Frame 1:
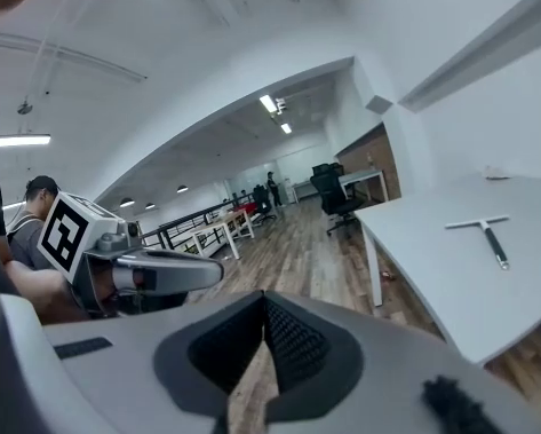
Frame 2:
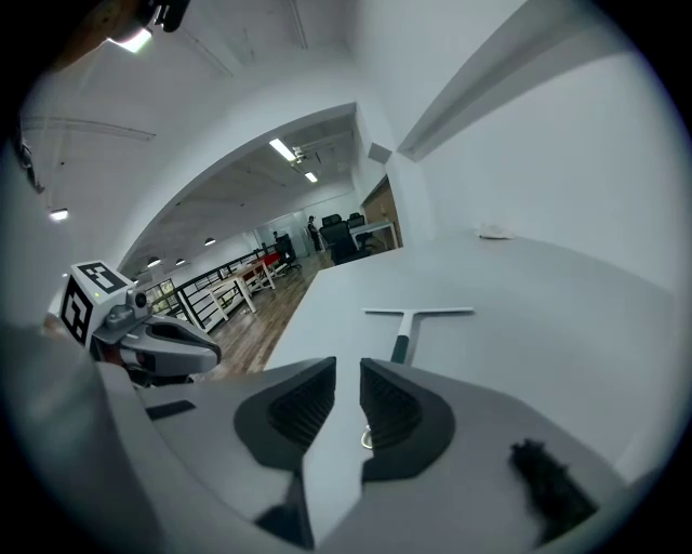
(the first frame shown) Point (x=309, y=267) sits 2.05 meters from the camera.
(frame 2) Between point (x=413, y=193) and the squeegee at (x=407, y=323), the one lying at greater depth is point (x=413, y=193).
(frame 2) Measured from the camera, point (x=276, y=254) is 4.45 meters away.
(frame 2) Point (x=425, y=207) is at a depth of 1.39 meters.
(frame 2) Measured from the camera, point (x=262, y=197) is 5.08 meters away.
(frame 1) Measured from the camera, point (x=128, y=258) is 0.14 meters away.
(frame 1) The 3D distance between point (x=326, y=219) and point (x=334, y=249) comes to 1.41 meters.
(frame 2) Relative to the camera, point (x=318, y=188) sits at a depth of 5.16 meters.
